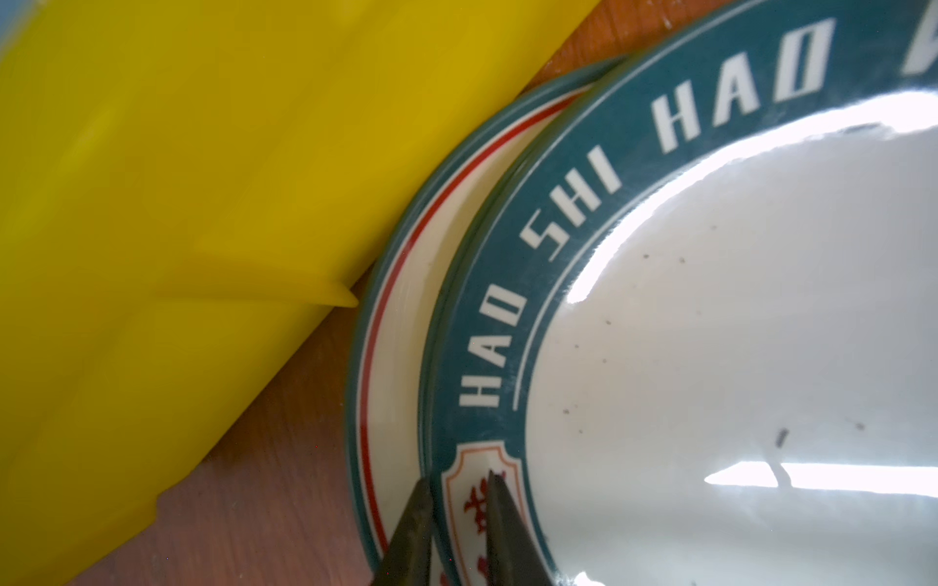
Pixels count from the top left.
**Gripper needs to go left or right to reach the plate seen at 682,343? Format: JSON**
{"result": "right"}

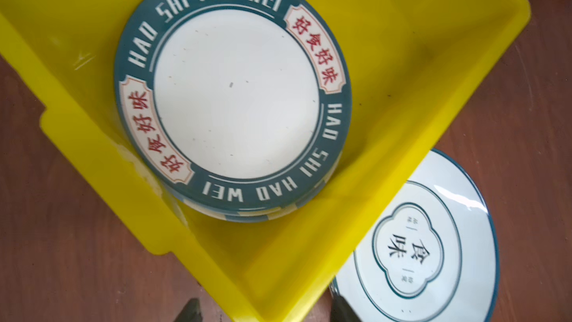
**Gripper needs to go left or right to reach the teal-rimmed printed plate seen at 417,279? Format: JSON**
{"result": "right"}

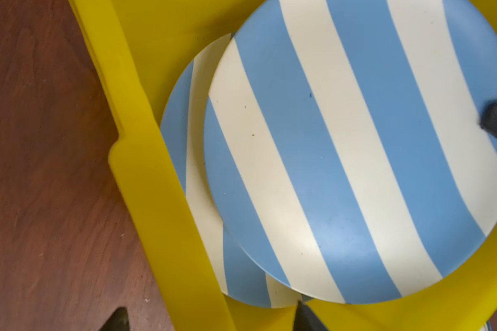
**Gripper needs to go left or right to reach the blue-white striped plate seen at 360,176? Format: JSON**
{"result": "right"}

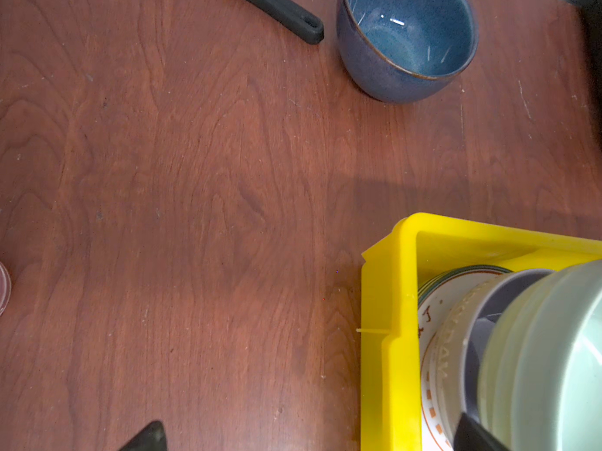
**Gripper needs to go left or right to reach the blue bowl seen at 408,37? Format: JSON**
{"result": "right"}

